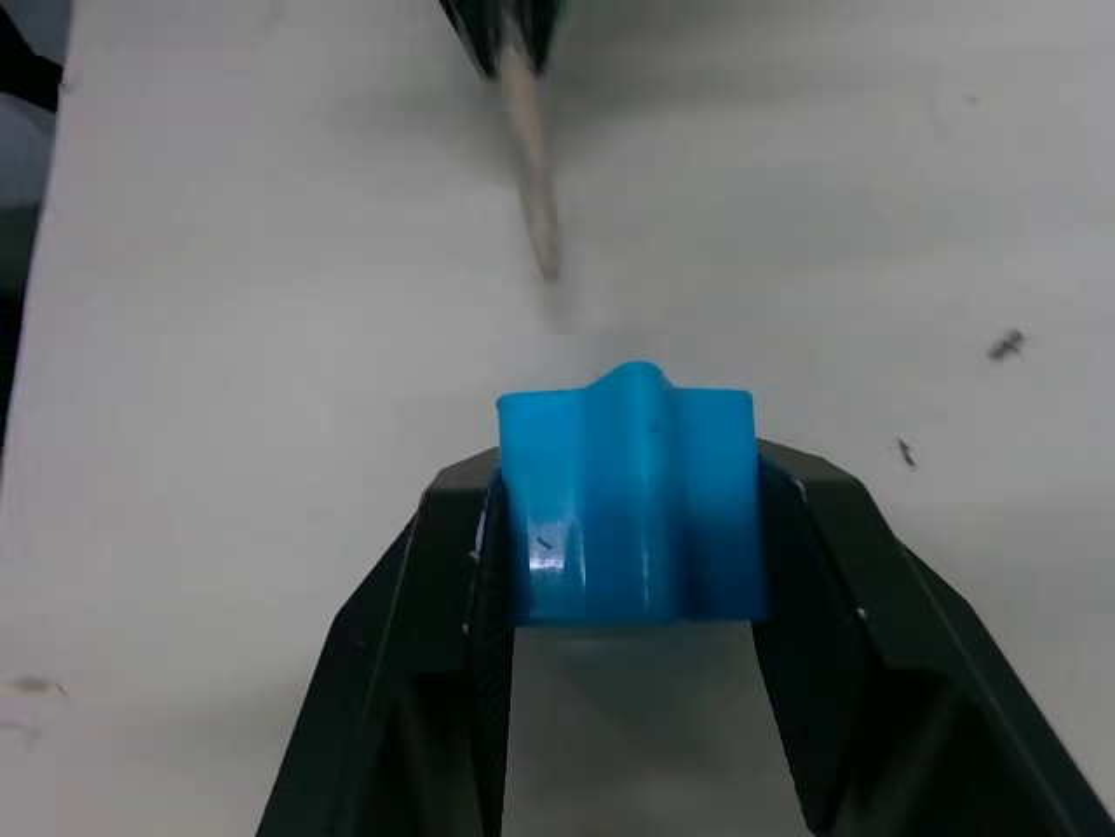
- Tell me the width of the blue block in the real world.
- 3.0 centimetres
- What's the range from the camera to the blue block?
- 7.7 centimetres
